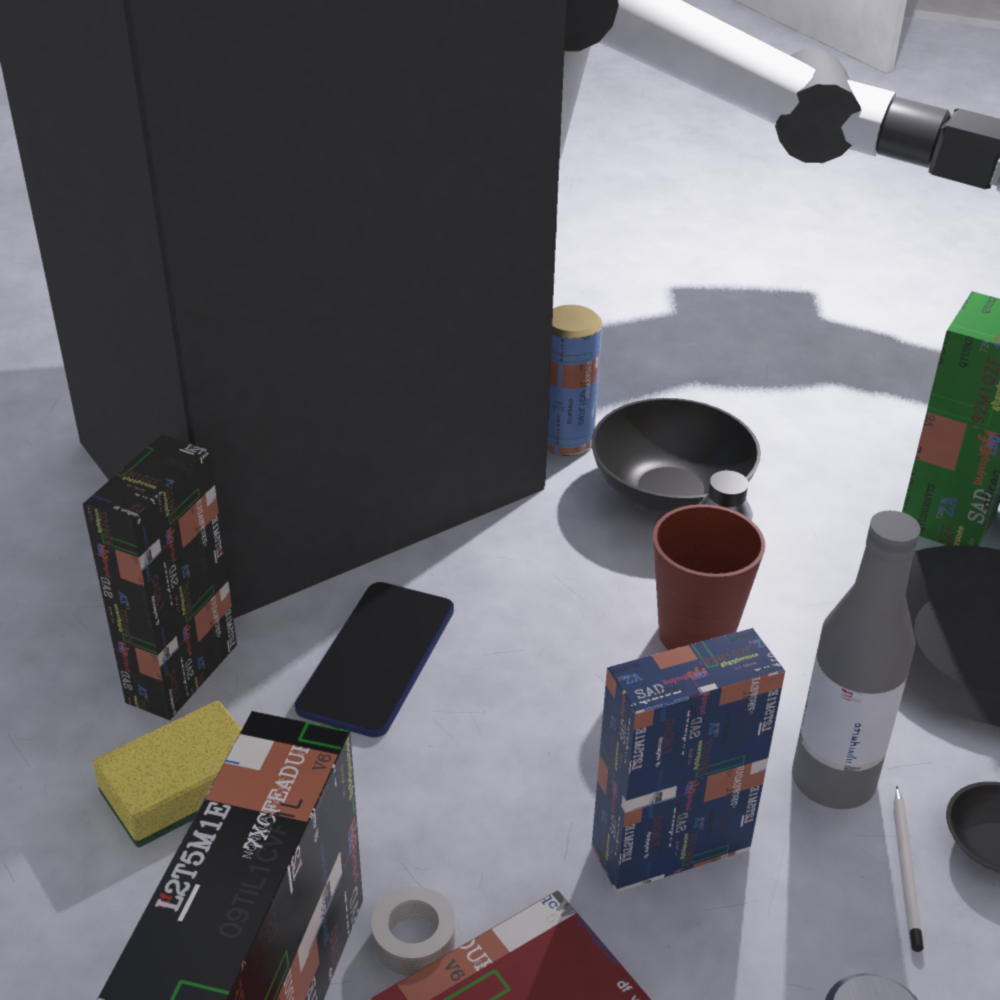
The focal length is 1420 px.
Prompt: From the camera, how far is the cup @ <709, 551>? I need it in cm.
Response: 110.9 cm

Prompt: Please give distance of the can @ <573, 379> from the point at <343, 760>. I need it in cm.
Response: 52.4 cm

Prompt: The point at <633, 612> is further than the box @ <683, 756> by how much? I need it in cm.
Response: 27.5 cm

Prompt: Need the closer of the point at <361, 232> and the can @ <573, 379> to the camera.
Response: the point at <361, 232>

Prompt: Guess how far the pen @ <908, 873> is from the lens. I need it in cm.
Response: 93.5 cm

